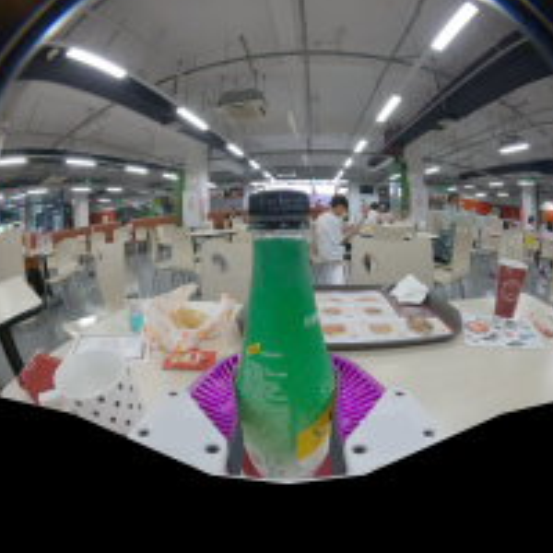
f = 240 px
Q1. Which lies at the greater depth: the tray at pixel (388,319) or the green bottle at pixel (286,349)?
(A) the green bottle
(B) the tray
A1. (B)

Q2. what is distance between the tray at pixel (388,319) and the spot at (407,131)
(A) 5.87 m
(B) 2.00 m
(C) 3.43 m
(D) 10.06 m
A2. (A)

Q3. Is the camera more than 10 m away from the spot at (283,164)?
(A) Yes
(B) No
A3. (B)

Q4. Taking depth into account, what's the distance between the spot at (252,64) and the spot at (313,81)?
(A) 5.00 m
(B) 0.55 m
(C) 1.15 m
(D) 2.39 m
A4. (C)

